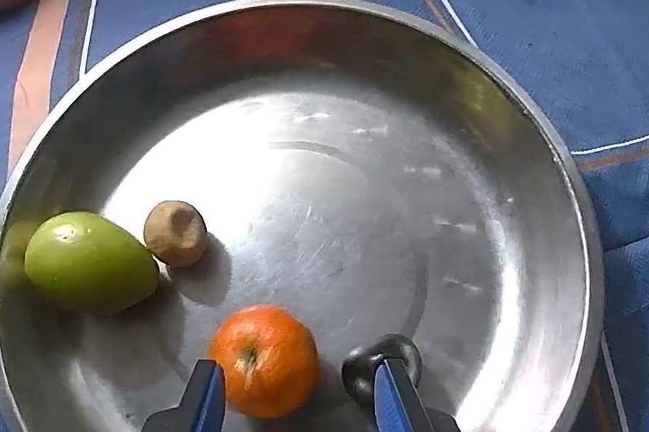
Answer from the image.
Question: If the photo were flipped horizontally, which side would the green fruit at <81, 258> be on, right or left?
1: left
2: right
Answer: 2

Question: To centre the small brown fruit at <174, 231> in view, should the wrist camera pan left or right?
1: right
2: left
Answer: 2

Question: Which of the image's two halves, left or right, should you print if you want the green fruit at <81, 258> out of the print?
1: left
2: right
Answer: 2

